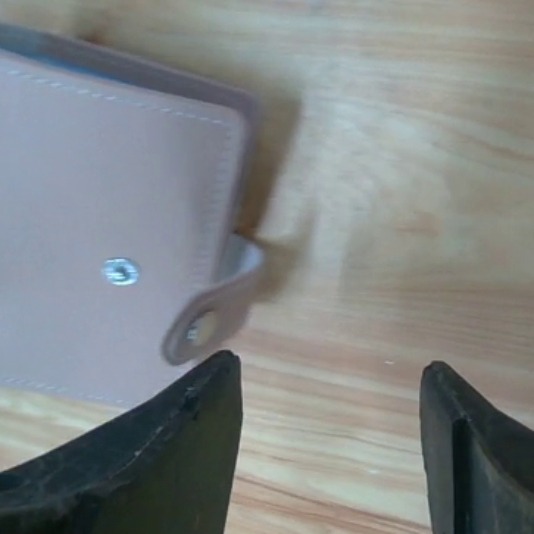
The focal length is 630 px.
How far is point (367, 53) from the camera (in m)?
0.16
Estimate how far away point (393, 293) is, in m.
0.18
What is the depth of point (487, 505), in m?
0.08
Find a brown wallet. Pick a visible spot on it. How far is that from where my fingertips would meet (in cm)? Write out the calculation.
Where the fingertips would meet: pixel (328, 367), depth ≈ 14.9 cm
Brown wallet: pixel (97, 140), depth ≈ 15.2 cm
Forward = object depth - fingertip depth = 15.2 - 14.9 = 0.3 cm
Right of the fingertips ≈ -5.6 cm
Down from the fingertips ≈ -5.4 cm
Distance = sqrt(forward^2 + right^2 + down^2) = sqrt(0.3^2 + (-5.6)^2 + (-5.4)^2) = 7.8 cm
